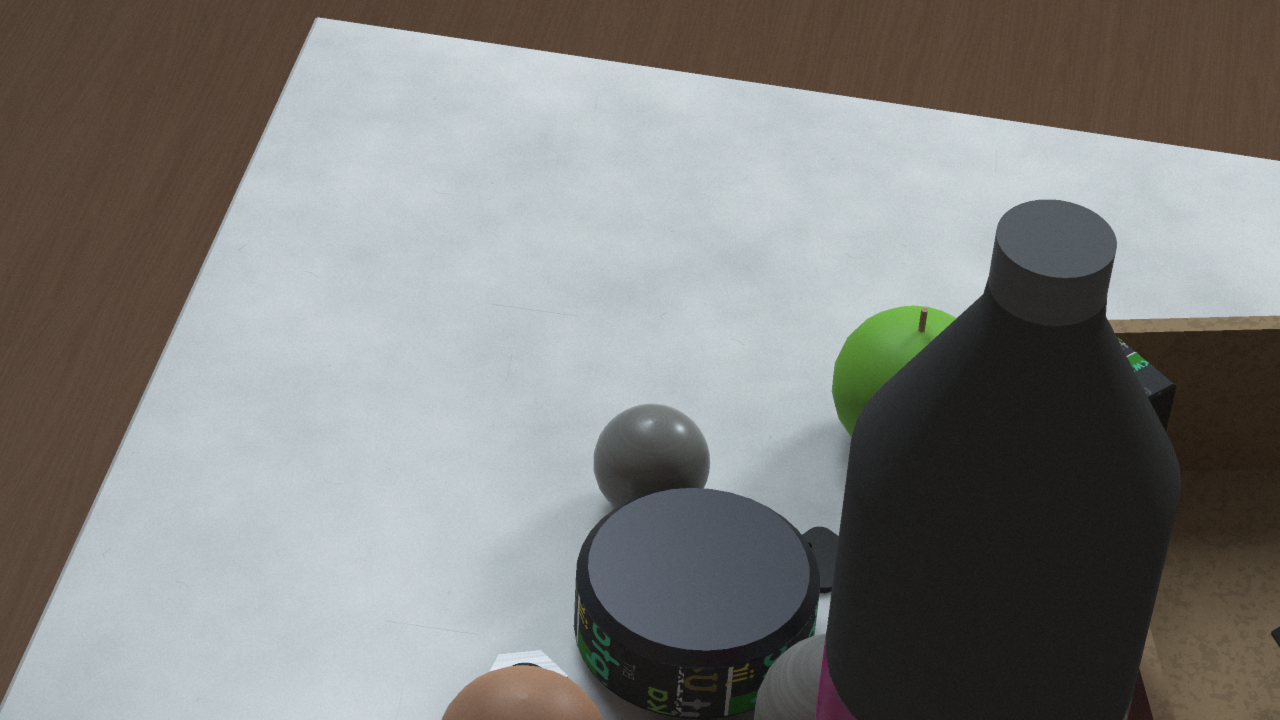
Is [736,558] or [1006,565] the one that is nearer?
[1006,565]

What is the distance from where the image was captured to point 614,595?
1010 mm

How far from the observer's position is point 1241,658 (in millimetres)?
1044

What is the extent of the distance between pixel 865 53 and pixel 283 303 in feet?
3.980

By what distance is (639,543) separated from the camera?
1028mm

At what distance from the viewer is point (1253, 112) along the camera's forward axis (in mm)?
2280

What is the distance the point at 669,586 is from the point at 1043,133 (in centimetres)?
34.7

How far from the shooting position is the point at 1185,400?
3.564ft

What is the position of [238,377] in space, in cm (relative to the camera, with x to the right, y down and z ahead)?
(-15.4, 0.7, 113.2)

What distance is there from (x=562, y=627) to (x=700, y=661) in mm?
71

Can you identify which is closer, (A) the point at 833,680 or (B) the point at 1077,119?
(A) the point at 833,680

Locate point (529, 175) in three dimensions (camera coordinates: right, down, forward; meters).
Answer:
(-0.046, -0.077, 1.229)

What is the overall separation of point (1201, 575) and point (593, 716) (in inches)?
9.91

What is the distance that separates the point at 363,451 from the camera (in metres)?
1.105

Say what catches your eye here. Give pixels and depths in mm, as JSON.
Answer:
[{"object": "can", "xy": [692, 600], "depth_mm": 1010}]

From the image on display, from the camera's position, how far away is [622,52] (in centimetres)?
230.1

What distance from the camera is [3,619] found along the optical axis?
1.843 meters

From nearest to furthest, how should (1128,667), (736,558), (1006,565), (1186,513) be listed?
(1006,565) → (1128,667) → (736,558) → (1186,513)
